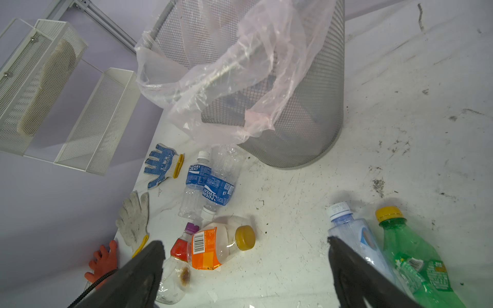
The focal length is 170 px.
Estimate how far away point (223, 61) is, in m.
0.112
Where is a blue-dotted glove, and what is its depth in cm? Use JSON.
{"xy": [163, 164], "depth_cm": 61.3}
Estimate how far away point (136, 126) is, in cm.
71.3
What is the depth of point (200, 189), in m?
0.420
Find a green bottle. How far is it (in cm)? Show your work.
Position in the image: (415, 258)
Endpoints: (399, 273), (435, 249)
Size in pixels = √((435 - 399)² + (273 - 249)²) = 43 px
Physical size ≈ 5.3 cm
Distance from the camera = focal length × physical size / size in pixels = 170 × 5.3 / 43 = 21.0 cm
